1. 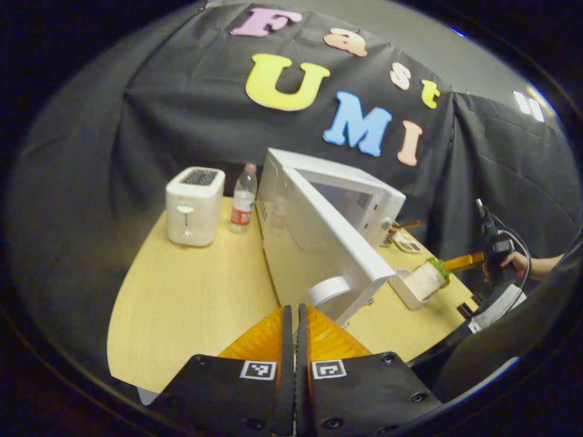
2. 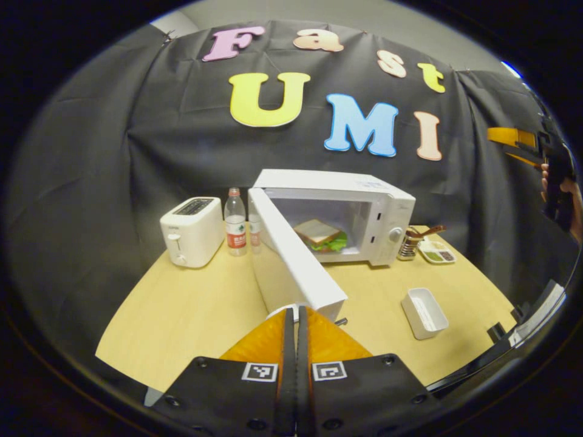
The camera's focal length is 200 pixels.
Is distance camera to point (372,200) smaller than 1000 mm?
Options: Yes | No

Yes

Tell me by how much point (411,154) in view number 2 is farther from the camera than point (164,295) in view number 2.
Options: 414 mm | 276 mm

414 mm

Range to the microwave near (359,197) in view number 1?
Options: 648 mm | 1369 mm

648 mm

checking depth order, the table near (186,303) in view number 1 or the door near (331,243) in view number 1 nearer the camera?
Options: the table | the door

the door

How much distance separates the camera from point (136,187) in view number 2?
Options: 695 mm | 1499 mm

695 mm

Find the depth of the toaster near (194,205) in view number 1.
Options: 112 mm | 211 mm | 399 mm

399 mm

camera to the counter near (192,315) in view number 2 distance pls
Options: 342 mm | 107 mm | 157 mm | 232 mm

342 mm

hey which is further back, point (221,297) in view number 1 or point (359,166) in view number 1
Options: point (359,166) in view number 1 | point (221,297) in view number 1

point (359,166) in view number 1

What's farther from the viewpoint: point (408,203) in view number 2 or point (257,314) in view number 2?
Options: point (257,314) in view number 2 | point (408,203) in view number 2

point (408,203) in view number 2

